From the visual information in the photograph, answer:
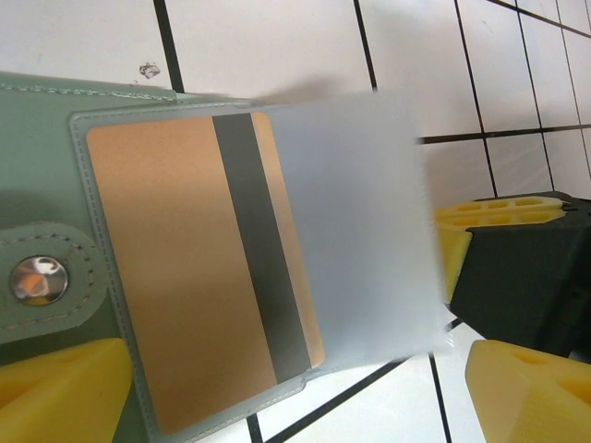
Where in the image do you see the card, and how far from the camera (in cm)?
[175, 277], 10.3 cm

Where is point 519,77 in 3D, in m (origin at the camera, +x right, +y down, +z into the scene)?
(0.175, -0.114, 0.281)

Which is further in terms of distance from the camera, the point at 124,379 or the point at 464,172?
the point at 464,172

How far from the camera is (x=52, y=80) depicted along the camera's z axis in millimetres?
99

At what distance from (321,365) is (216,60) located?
11.6cm

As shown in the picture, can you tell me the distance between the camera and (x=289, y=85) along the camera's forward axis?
14.7 cm

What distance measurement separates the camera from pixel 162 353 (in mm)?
99

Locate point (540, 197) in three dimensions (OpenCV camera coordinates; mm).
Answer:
(109, -11, 160)

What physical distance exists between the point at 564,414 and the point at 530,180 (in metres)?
0.258

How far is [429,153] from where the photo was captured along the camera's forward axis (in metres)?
0.199

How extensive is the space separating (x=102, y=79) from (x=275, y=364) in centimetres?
10.1

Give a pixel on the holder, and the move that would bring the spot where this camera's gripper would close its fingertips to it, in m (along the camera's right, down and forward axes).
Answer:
[55,148], offset (-0.065, -0.055, 0.004)

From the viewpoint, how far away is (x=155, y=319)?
0.326ft

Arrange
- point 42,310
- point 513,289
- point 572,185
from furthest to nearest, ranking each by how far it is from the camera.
point 572,185, point 513,289, point 42,310

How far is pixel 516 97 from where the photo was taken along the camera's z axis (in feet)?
0.900

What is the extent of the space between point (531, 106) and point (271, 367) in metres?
0.297

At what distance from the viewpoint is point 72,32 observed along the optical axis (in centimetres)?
10.3

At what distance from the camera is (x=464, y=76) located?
23.1 cm

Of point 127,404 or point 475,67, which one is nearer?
point 127,404
